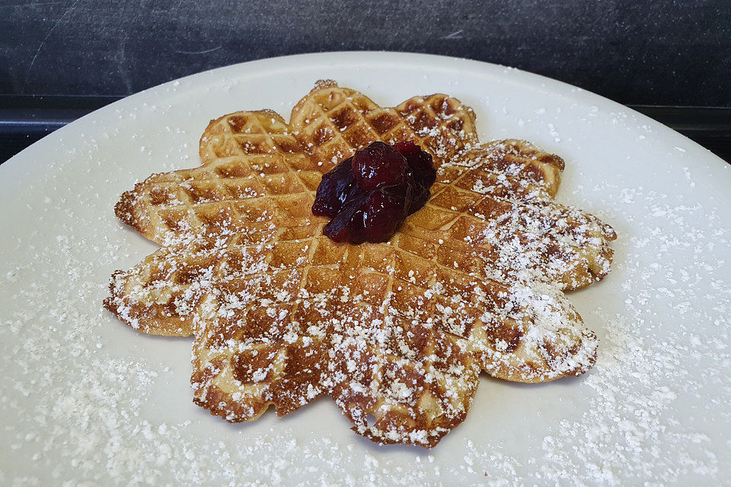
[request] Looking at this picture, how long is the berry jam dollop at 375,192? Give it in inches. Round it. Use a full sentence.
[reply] Along its longest axis, the berry jam dollop at 375,192 measures 2 inches.
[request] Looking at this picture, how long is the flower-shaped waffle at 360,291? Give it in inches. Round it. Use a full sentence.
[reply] Along its longest axis, the flower-shaped waffle at 360,291 measures 7 inches.
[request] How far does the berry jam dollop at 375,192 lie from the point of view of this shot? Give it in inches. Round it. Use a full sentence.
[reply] The berry jam dollop at 375,192 lies at roughly 13 inches from the camera.
